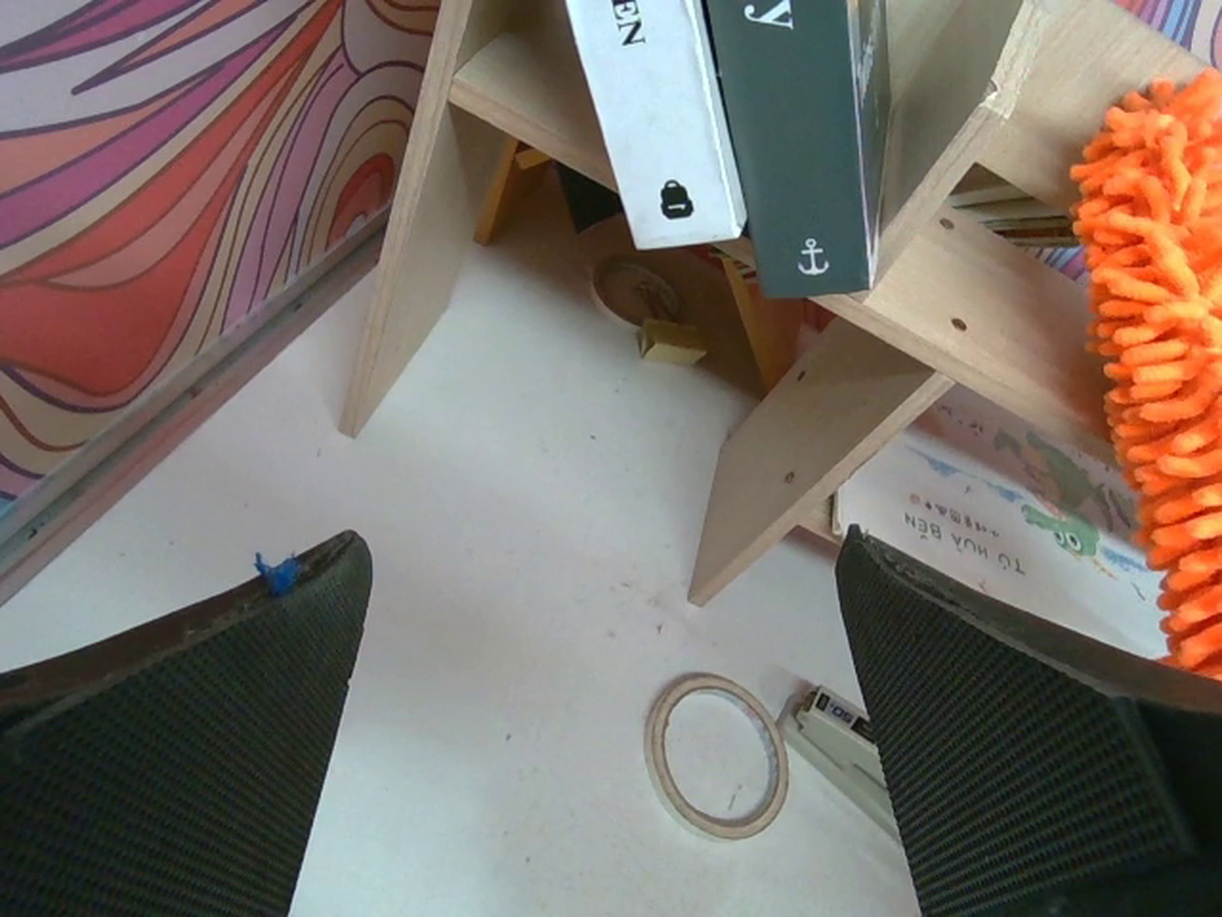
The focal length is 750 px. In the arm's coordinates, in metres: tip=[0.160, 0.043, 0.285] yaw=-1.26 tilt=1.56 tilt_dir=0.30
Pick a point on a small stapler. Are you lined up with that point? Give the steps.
Small stapler: at (842, 738)
Where the gripper would land, going straight down: (368, 845)
Offset right in the image: about 0.260 m
Offset up in the image: about 0.071 m
Image right, in the arm's axes = (cos(yaw), sin(yaw)) = (cos(-1.26), sin(-1.26)) = (0.306, -0.952)
Image up, in the arm's axes = (-sin(yaw), cos(yaw)) = (0.952, 0.306)
Move = offset right * image right + offset up * image up = 0.260 * (0.306, -0.952) + 0.071 * (0.952, 0.306) = (0.147, -0.226) m
New position = tip + move = (0.160, 0.043) + (0.147, -0.226) = (0.307, -0.183) m
Distance to move = sqrt(0.147^2 + (-0.226)^2) = 0.270 m
Lined up (within 0.02 m)? 0.270 >= 0.02, so no
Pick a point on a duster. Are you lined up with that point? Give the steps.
Duster: at (1154, 363)
Where the gripper would land, going straight down: (368, 845)
Offset right in the image: about 0.225 m
Offset up in the image: about 0.128 m
Image right, in the arm's axes = (cos(yaw), sin(yaw)) = (cos(-1.26), sin(-1.26)) = (0.306, -0.952)
Image up, in the arm's axes = (-sin(yaw), cos(yaw)) = (0.952, 0.306)
Move = offset right * image right + offset up * image up = 0.225 * (0.306, -0.952) + 0.128 * (0.952, 0.306) = (0.191, -0.175) m
New position = tip + move = (0.160, 0.043) + (0.191, -0.175) = (0.351, -0.132) m
Distance to move = sqrt(0.191^2 + (-0.175)^2) = 0.259 m
Lined up (within 0.02 m)? 0.259 >= 0.02, so no
